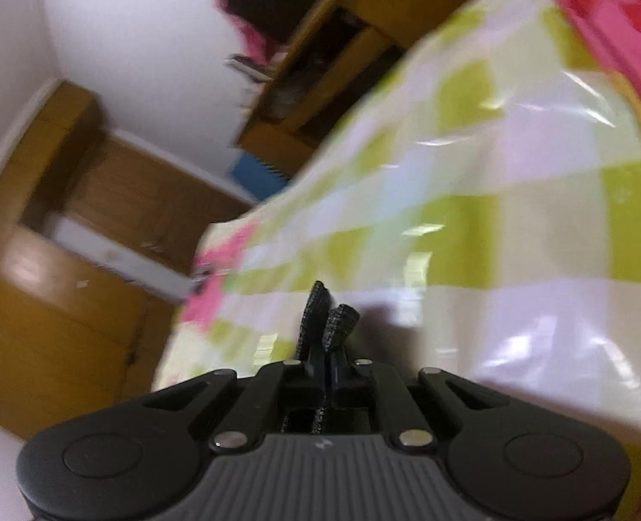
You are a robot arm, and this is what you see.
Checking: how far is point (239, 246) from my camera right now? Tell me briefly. Its depth is about 795 millimetres.
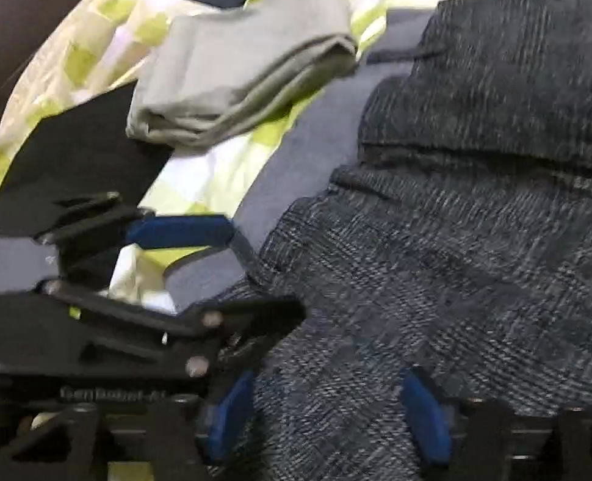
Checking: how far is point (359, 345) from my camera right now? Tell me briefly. Its depth is about 177 millimetres.
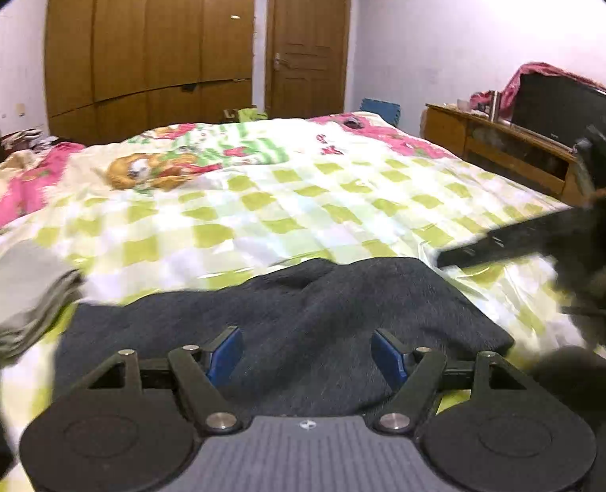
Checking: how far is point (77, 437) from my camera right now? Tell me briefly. Its depth is about 40 millimetres.
